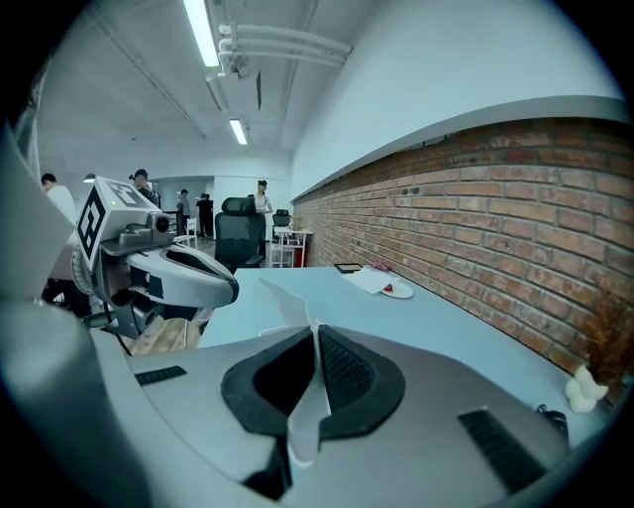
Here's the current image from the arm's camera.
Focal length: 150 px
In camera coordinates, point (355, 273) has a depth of 0.7 m.
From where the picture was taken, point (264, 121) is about 2.6 m away.
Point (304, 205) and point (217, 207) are 2.9 m apart.
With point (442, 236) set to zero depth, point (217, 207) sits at 3.4 m.
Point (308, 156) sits 2.2 m from the camera.
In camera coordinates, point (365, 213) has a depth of 1.1 m.
